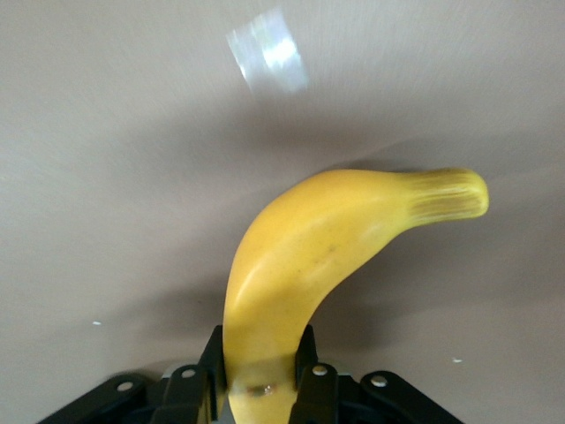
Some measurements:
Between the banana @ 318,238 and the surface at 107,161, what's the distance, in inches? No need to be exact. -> 4 inches
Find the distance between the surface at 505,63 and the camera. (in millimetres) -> 130 millimetres
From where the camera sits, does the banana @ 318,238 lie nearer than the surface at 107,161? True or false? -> True
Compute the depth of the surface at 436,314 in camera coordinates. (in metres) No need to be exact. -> 0.17 metres
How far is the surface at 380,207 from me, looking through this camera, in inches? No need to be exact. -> 4 inches
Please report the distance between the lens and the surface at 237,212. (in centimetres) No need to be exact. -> 16 centimetres
